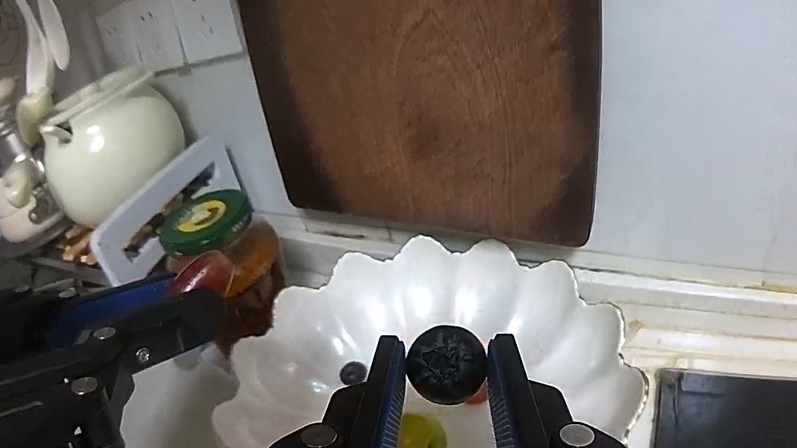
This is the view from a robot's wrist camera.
**Question:** The yellow-green fruit @ <423, 440> is fixed. To meet it, should the dark round fruit @ <444, 362> go farther from the camera or closer to the camera? Reply with one of those two words.
**Answer:** farther

**Question:** Based on the image, is the dark round fruit @ <444, 362> more than 2 inches across?
**Answer:** no

**Question:** Regarding the picture, is the dark round fruit @ <444, 362> down or up from the yellow-green fruit @ <423, 440>?
**Answer:** up

